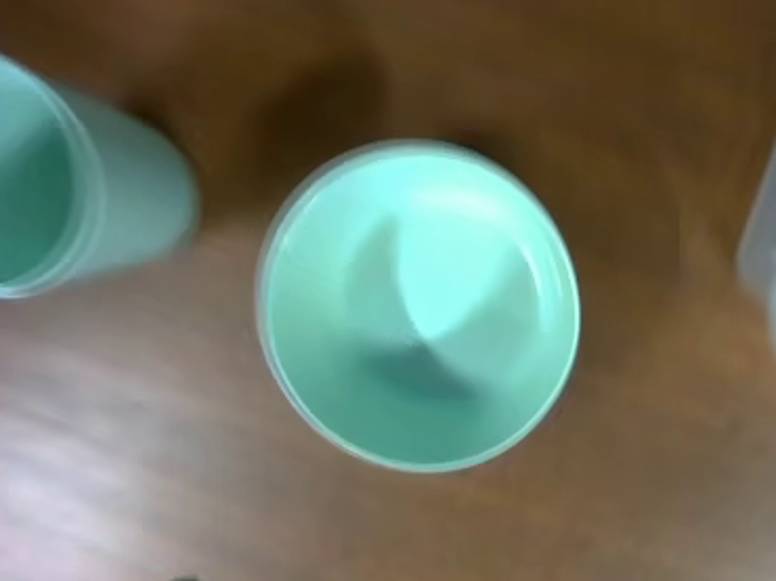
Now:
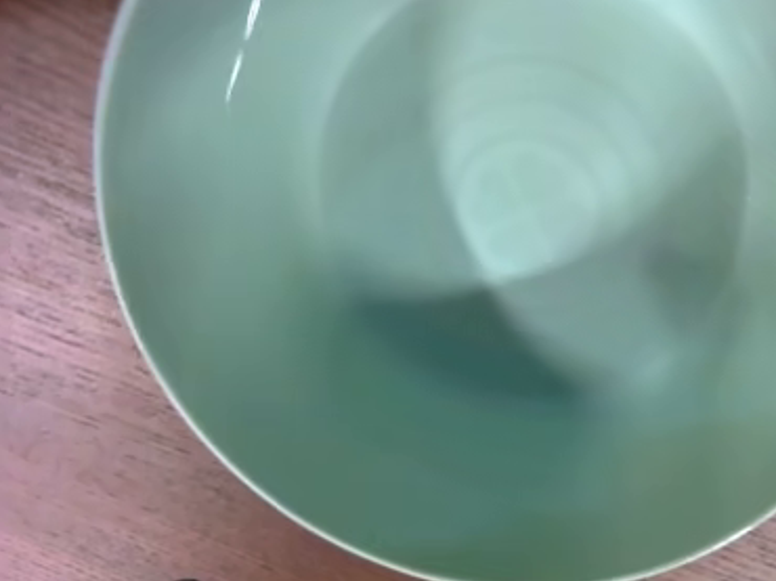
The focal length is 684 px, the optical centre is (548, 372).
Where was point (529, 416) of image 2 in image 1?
[449, 410]
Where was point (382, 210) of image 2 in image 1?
[371, 311]
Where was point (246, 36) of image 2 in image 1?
[313, 237]
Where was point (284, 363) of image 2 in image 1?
[325, 378]
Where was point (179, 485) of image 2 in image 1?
[255, 483]
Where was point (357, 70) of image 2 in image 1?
[358, 249]
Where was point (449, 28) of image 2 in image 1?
[398, 229]
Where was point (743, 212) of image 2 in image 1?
[539, 296]
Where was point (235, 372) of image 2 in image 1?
[305, 376]
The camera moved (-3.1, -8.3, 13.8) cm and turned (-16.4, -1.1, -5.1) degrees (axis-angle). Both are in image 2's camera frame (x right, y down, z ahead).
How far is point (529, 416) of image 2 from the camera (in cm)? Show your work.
In image 1: (449, 410)
Lens distortion: small
Corrected for the turn = (449, 410) rotated by (16.4, 1.1, 5.1) degrees = (466, 203)
Disparity in y = 203 − 416 = -213 px
Pixels from centre = 203 − 372 = -169 px
Depth = (focal length × move down − pixels from centre × move ahead) / disparity = (684 × (-8.3) − (-169) × 13.8) / (-213) = (-5677.2 − (-2332.2)) / (-213) = -3345 / (-213) = 15.7 cm
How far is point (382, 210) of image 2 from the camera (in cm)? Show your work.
In image 1: (371, 311)
Lens distortion: small
Corrected for the turn = (371, 311) rotated by (16.4, 1.1, 5.1) degrees = (388, 87)
Disparity in y = 87 − 210 = -123 px
Pixels from centre = 87 − 372 = -285 px
Depth = (focal length × move down − pixels from centre × move ahead) / disparity = (684 × (-8.3) − (-285) × 13.8) / (-123) = (-5677.2 − (-3933)) / (-123) = -1744.2 / (-123) = 14.2 cm
